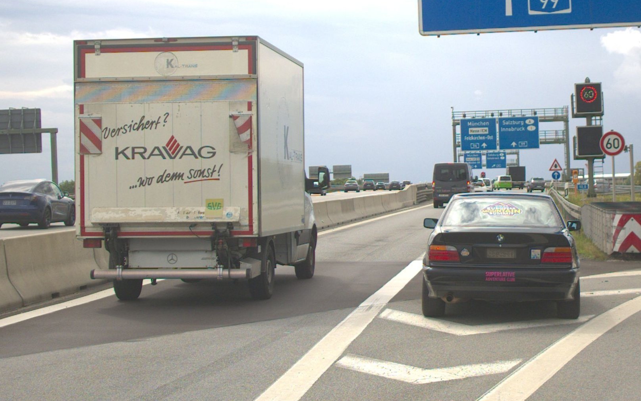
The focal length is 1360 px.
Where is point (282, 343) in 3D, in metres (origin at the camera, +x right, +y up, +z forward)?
(-0.35, -1.30, 12.53)

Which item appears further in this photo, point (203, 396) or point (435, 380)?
point (435, 380)

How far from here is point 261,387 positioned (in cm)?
994

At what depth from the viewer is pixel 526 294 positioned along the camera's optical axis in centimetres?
1347

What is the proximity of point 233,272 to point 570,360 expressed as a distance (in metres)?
5.06

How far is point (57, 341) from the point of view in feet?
42.4

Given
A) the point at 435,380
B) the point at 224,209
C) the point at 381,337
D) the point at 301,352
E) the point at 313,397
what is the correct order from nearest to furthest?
the point at 313,397
the point at 435,380
the point at 301,352
the point at 381,337
the point at 224,209

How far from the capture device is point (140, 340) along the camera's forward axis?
1293cm

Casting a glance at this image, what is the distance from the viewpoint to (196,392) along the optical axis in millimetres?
9886

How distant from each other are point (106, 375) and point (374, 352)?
8.30 ft

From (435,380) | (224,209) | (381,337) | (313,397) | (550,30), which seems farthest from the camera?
(550,30)

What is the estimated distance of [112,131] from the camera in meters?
15.2

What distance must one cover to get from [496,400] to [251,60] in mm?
6449

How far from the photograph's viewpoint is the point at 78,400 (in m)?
9.48

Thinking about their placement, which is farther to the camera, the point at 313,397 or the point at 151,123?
the point at 151,123

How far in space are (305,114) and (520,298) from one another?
5.70m

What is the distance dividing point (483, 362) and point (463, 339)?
1.59 meters

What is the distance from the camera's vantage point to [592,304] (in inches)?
640

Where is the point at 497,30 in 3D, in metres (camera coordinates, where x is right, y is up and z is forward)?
(4.39, 4.18, 33.67)

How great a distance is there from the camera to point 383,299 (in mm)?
17239

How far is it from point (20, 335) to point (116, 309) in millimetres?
2363

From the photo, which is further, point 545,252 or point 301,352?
point 545,252

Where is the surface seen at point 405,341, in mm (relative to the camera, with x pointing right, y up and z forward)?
(788, -1303, 12637)
